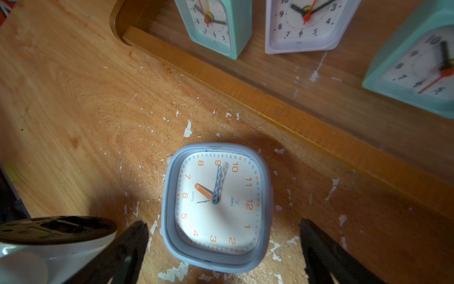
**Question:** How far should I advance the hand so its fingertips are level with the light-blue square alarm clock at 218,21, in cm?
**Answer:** Roughly 9.4 cm.

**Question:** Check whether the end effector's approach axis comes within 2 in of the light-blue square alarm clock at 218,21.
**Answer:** No.

